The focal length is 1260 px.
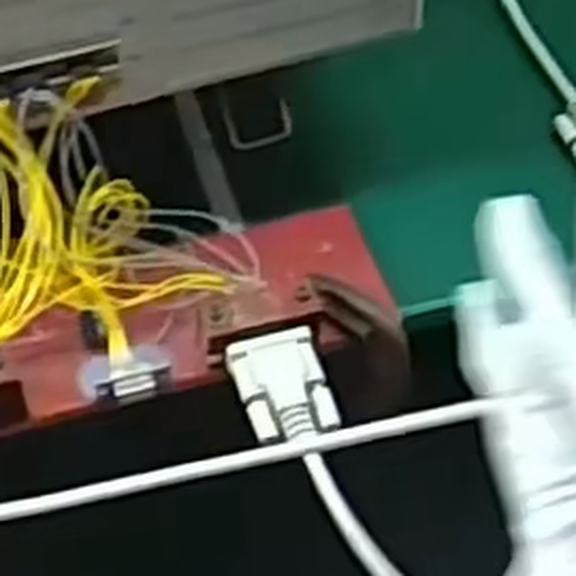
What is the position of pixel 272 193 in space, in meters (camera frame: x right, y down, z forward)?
(-0.008, -0.046, 0.611)

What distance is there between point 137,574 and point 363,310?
390mm

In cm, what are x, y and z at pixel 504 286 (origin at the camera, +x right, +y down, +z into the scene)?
(6.4, 0.0, 37.3)

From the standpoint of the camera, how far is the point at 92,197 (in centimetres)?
50.3

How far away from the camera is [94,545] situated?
844 mm

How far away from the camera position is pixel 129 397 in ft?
1.606

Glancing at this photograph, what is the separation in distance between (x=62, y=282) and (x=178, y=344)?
0.052 meters

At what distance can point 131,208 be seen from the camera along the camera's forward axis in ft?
1.734

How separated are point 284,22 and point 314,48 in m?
0.019

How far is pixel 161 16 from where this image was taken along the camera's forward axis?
1.568ft

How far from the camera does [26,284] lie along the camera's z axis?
0.487m

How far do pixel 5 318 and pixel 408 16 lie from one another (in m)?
0.207

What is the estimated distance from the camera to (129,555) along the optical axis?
835 mm

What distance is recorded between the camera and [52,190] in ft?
1.600

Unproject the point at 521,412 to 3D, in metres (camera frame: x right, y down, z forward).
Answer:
(0.058, 0.031, 0.311)

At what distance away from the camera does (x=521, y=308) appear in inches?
14.52
